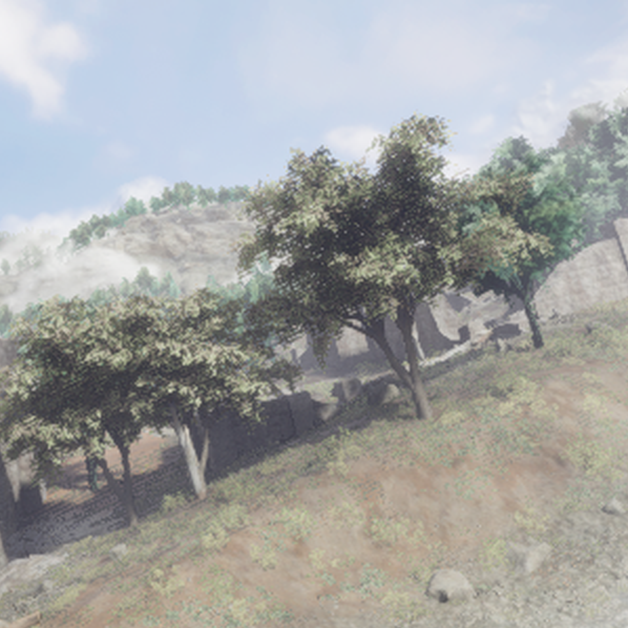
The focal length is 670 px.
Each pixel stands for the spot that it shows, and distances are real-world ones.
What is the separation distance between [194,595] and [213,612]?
71 centimetres

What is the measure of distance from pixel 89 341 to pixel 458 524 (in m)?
15.0

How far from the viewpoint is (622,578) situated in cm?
2033

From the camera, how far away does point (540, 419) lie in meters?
27.5

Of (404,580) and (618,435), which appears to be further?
(618,435)

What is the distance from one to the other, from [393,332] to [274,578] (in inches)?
1526

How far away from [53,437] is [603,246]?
36835mm

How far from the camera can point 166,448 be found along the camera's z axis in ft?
156

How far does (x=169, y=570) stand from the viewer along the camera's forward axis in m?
19.7

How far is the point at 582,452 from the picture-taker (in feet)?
85.0

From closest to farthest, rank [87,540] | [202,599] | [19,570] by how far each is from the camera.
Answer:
[202,599] < [19,570] < [87,540]

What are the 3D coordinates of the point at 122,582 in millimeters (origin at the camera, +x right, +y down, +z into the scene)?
(-5725, 7731, 19677)

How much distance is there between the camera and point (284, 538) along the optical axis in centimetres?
2164

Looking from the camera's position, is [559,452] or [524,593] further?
[559,452]

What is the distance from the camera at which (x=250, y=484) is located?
2735cm

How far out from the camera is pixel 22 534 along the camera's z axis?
33.3 m

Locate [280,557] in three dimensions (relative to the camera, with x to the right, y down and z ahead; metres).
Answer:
(-1.25, 7.13, 20.86)

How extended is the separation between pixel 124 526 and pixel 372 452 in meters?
12.6

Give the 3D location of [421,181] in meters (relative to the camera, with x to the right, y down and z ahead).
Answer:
(3.83, -5.18, 26.42)

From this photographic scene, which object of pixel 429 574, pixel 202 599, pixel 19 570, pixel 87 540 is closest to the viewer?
pixel 202 599

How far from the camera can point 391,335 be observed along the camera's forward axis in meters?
58.0

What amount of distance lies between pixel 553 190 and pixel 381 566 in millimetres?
21751
